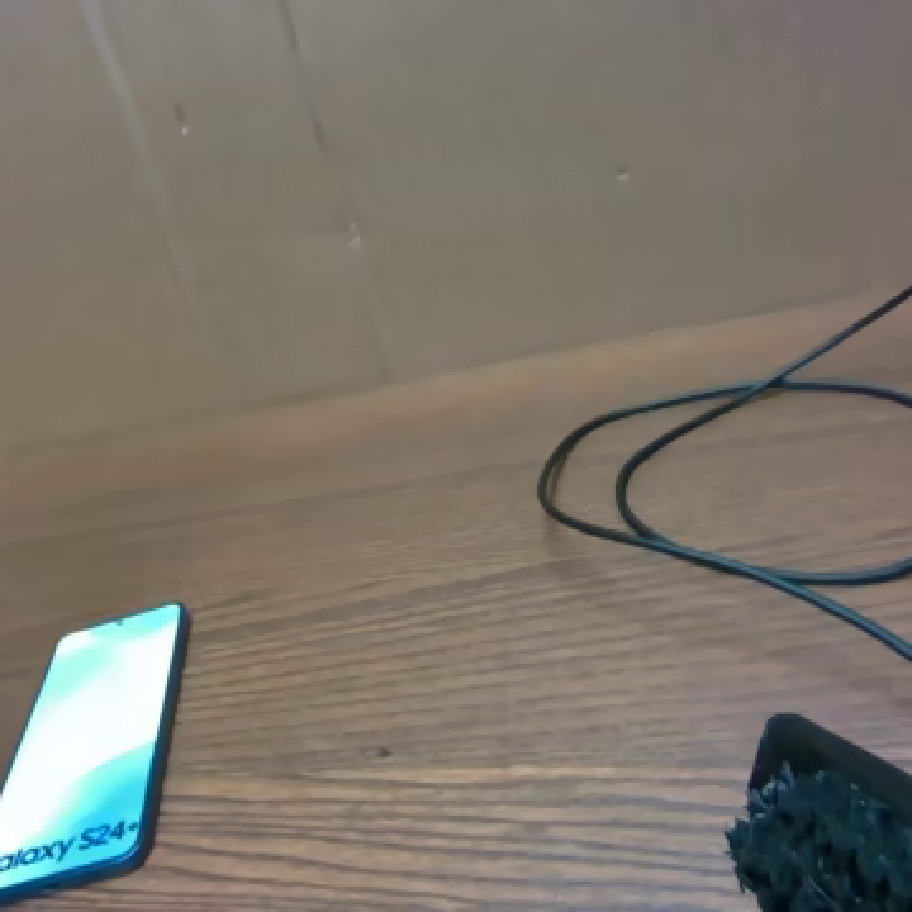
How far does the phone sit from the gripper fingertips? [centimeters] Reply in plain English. The phone lies roughly 28.5 centimetres from the fingertips.
